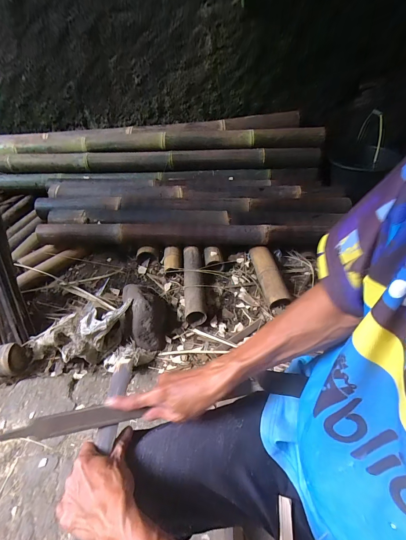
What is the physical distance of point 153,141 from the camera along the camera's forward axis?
113.7 cm

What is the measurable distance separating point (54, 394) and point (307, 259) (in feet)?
2.914

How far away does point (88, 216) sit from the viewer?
93.4 cm

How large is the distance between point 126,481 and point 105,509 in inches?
1.17

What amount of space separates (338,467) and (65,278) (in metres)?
0.916

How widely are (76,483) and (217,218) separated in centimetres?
81.5

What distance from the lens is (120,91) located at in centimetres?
112.8

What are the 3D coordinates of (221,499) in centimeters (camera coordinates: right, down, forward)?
(2.3, 28.8, 33.5)

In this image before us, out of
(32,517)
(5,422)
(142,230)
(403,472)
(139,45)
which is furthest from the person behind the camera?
(139,45)

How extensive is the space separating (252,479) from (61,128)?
5.030 ft

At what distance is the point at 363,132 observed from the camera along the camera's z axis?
1.134 meters

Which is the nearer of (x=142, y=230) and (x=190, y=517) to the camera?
(x=190, y=517)

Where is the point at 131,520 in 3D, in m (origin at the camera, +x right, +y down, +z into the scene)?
(-0.066, 0.234, 0.250)

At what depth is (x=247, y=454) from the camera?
34.9cm

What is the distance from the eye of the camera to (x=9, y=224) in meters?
1.089

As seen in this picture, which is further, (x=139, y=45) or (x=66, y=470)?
(x=139, y=45)

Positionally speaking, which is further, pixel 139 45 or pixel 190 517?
pixel 139 45

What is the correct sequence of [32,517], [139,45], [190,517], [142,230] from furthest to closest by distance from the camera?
[139,45]
[142,230]
[32,517]
[190,517]

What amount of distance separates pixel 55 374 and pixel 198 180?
866 millimetres

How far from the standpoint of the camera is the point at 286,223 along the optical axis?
3.117 ft

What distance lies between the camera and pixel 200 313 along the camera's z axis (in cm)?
75.8

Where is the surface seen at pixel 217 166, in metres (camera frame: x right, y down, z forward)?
(0.065, -0.452, 1.168)

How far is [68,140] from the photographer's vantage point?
1137 mm
